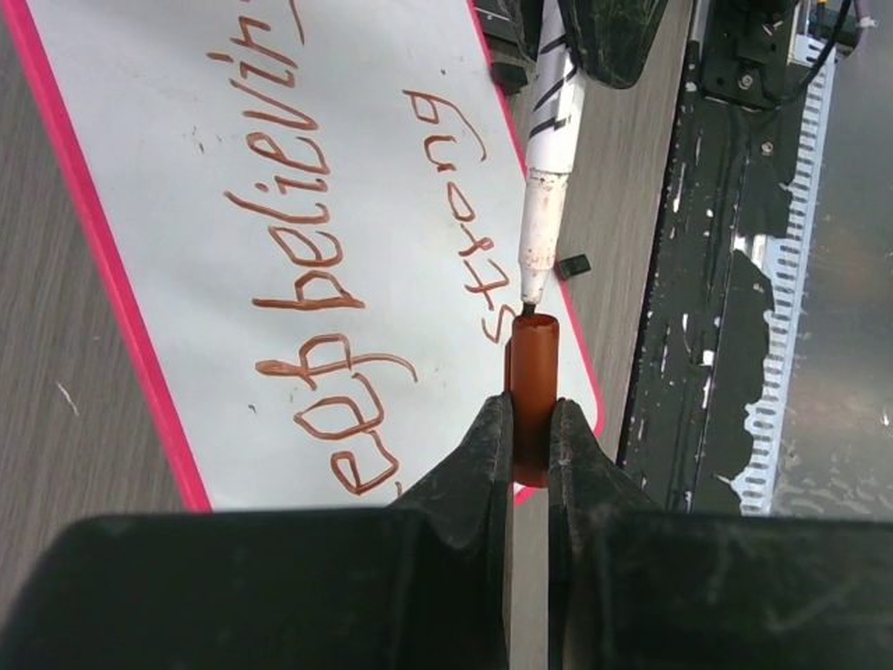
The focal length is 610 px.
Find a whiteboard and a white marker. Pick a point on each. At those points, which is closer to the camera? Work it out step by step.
Whiteboard: at (285, 145), depth ≈ 26.1 cm
White marker: at (561, 80), depth ≈ 11.4 cm
Depths: 11.4 < 26.1
Closer: white marker
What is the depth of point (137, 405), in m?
0.395
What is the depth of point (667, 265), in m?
0.472
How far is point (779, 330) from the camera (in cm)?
48.6
